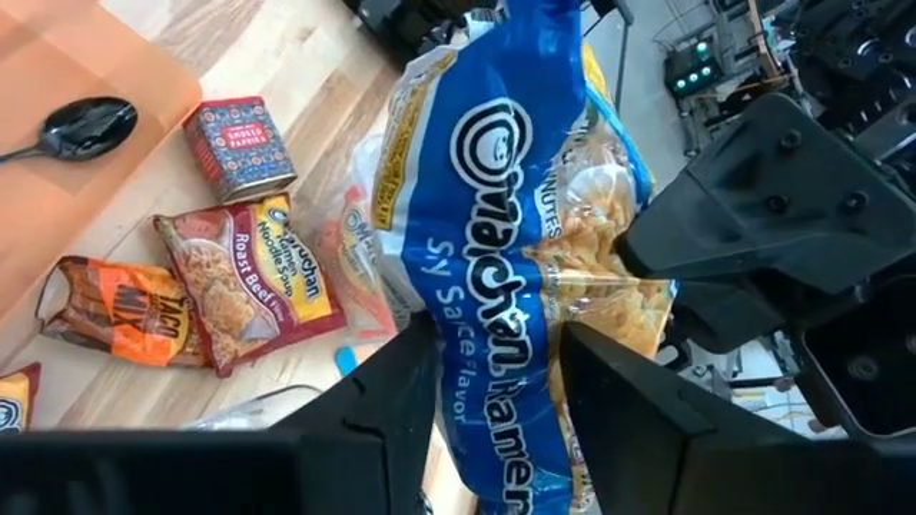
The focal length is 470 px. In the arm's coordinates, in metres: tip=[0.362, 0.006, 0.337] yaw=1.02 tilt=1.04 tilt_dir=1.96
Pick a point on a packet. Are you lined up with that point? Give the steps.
Packet: pixel (523, 215)
Where the gripper would land if lowered vertically: (131, 422)
Error right in the picture ≈ -0.013 m, after correcting for the viewing angle (in raw pixels, the point is right of the landing spot)
Error up in the picture ≈ 0.020 m
Picture right, in the arm's axes = (cos(yaw), sin(yaw)) = (cos(1.02), sin(1.02)) = (0.523, 0.852)
Picture up, in the arm's axes = (-sin(yaw), cos(yaw)) = (-0.852, 0.523)
Move = error right · picture right + error up · picture up = -0.013 · (0.523, 0.852) + 0.020 · (-0.852, 0.523) = (-0.024, -0.001) m
Goal = tip + move = (0.362, 0.006) + (-0.024, -0.001) = (0.338, 0.005) m
Length of the move = √((-0.024)² + (-0.001)²) = 0.024 m
Lined up (within 0.02 m)? 0.024 ≥ 0.02, so no
